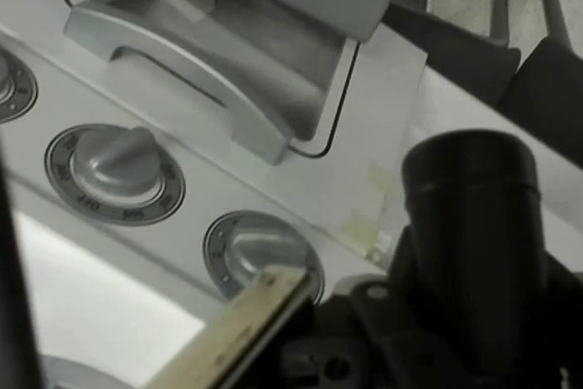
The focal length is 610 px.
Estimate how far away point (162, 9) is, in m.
0.404
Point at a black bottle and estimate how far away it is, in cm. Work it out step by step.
Pixel: (472, 210)
Edges: (417, 270), (546, 256)
Apparent span = sqrt((546 - 417)^2 + (270 - 256)^2) = 130 px
Actual span: about 2.8 cm
Distance from the camera = focal length * actual span / apparent span = 610 * 2.8 / 130 = 13.1 cm
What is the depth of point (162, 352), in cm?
24.1
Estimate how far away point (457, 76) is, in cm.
61.5
